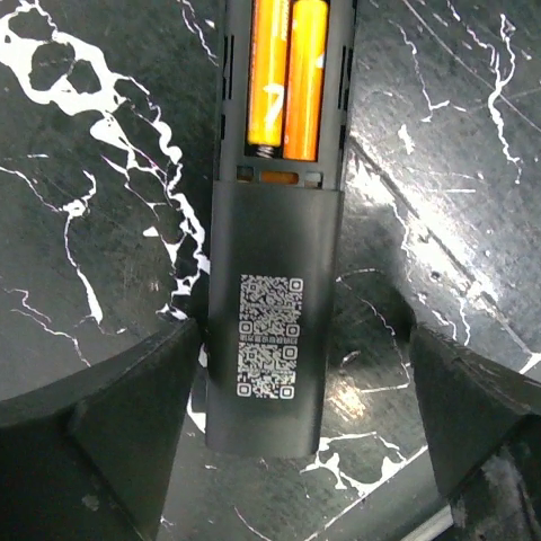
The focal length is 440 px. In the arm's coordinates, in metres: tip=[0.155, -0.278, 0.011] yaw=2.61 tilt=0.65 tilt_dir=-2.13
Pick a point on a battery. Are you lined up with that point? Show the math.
Battery: pixel (310, 19)
Going straight down, the gripper lands at: (302, 331)
Offset right in the image ≈ 0.000 m
Offset up in the image ≈ 0.093 m
Image right, in the arm's axes = (cos(yaw), sin(yaw)) = (cos(2.61), sin(2.61)) = (-0.862, 0.507)
Image up, in the arm's axes = (-sin(yaw), cos(yaw)) = (-0.507, -0.862)
Move = offset right × image right + offset up × image up = 0.000 × (-0.862, 0.507) + 0.093 × (-0.507, -0.862) = (-0.047, -0.080) m
New position = tip + move = (0.155, -0.278) + (-0.047, -0.080) = (0.108, -0.358) m
Distance to move = √((-0.047)² + (-0.080)²) = 0.093 m
Lined up (within 0.02 m)? 0.093 ≥ 0.02, so no
